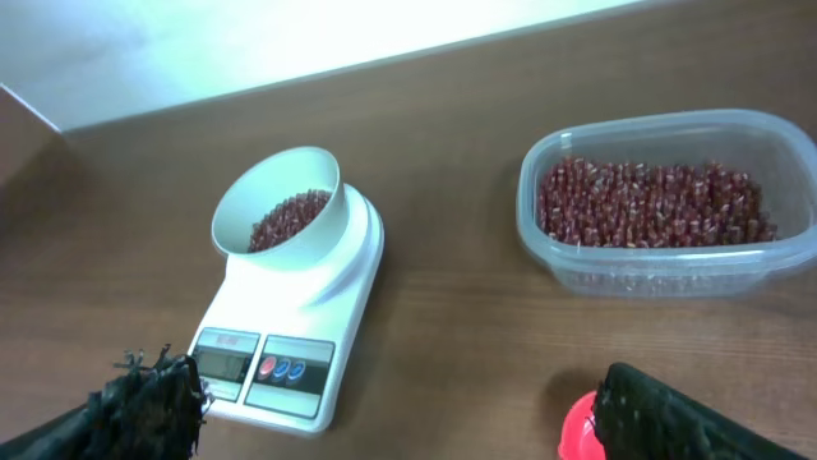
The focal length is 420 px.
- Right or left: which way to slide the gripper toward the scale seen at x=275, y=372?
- Left
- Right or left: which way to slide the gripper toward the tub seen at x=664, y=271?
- Right
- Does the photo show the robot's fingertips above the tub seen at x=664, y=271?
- No
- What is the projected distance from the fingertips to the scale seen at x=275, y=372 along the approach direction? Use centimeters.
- ~17.4 cm
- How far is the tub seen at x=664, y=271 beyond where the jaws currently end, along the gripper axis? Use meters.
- ~0.124 m
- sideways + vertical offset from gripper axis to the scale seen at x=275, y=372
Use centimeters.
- Left by 10.2 cm; down by 16.3 cm
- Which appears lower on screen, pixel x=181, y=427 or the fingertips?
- Pixel x=181, y=427
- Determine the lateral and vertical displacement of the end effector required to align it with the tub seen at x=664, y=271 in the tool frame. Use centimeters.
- Right by 14.0 cm; down by 4.3 cm
